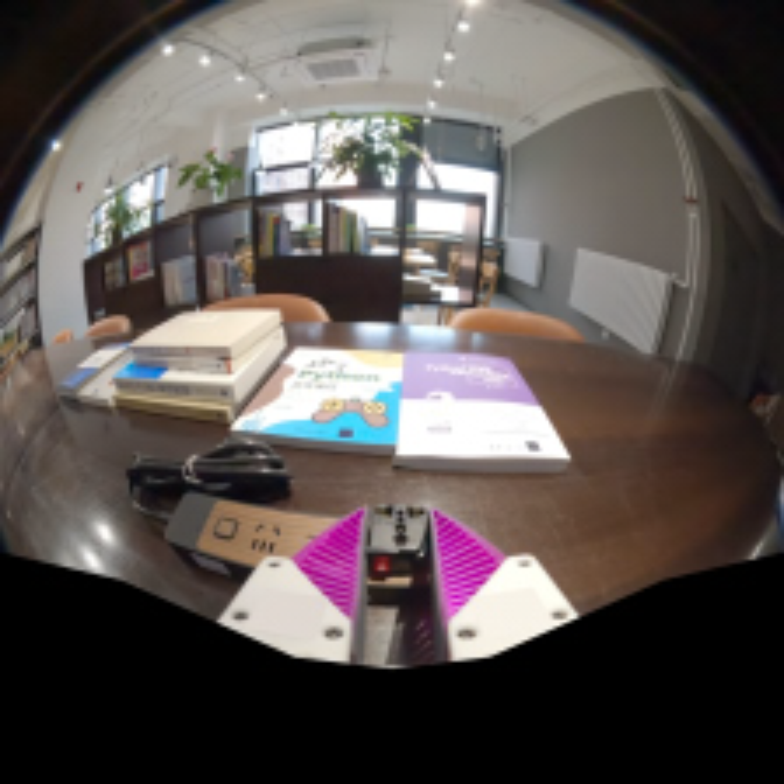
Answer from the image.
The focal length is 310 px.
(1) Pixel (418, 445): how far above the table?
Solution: Its height is 17 mm.
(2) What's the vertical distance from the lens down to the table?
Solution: The camera is at 218 mm.
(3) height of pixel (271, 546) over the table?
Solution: Its height is 31 mm.
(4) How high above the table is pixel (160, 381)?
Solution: It's 49 mm up.
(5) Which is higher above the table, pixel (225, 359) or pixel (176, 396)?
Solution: It's pixel (225, 359).
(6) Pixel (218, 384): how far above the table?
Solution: It's 48 mm up.
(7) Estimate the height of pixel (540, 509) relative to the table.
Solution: It's 0 mm up.
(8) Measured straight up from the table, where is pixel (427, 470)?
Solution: It's 0 mm up.
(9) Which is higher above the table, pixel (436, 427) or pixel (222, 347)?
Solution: Pixel (222, 347) is higher.
